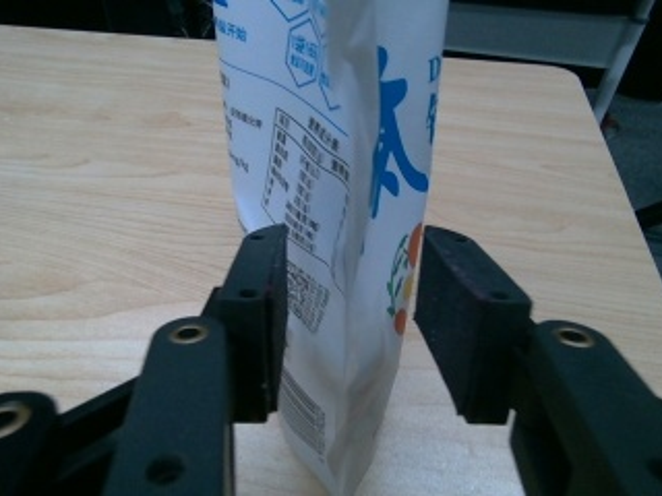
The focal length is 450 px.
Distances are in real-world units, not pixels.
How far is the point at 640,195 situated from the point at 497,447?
133.4 centimetres

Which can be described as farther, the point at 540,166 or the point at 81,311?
the point at 540,166

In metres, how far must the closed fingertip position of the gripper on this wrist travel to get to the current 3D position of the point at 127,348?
0.126

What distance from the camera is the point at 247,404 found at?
7.6cm

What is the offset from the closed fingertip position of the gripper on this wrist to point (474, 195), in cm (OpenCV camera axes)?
(7.9, -3.8, 15.5)

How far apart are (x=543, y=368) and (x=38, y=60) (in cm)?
51.8

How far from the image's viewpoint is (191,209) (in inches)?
10.19

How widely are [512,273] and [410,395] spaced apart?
87 millimetres

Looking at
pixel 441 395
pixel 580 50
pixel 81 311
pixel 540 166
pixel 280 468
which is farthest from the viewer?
pixel 580 50

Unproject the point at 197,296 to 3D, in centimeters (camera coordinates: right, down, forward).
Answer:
(-6.3, 2.3, 21.1)

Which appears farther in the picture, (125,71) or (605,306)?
(125,71)

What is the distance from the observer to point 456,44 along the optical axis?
4.770 feet

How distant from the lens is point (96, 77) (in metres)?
0.397

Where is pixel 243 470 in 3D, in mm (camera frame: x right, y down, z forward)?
(-30, 77, 154)

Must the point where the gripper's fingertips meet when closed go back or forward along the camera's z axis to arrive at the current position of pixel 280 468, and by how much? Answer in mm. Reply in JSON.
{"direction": "forward", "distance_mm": 42}

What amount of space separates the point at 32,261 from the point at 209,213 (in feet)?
0.309

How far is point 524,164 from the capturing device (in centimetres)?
29.2

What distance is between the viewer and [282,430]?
15.9 centimetres

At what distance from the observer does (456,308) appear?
0.267ft

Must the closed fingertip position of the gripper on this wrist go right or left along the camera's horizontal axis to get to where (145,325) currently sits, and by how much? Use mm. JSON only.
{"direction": "left", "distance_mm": 88}

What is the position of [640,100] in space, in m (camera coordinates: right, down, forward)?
(1.092, -0.523, 1.609)

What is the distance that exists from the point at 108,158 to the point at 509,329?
29.8cm

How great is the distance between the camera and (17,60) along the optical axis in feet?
1.397

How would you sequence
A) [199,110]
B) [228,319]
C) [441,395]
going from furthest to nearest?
[199,110], [441,395], [228,319]

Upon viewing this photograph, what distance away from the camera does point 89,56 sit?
0.432 m

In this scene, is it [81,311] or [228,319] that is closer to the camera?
[228,319]

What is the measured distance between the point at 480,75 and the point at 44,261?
35.9 centimetres
